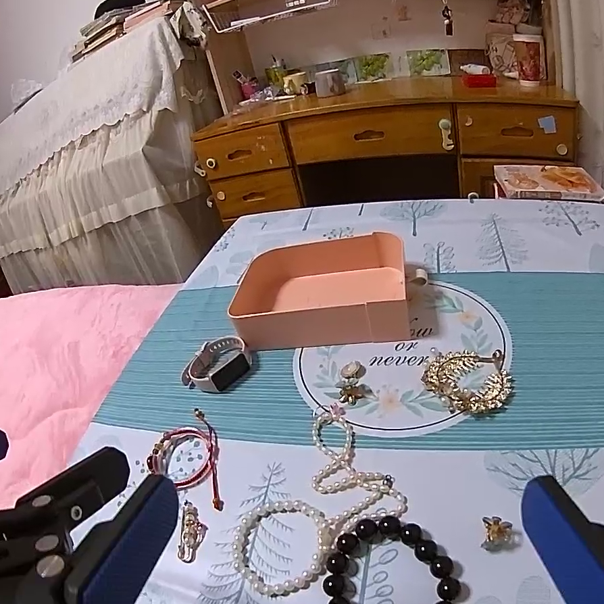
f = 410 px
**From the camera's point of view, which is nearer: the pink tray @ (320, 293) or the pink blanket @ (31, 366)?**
pink tray

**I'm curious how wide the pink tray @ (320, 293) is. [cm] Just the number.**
18.7

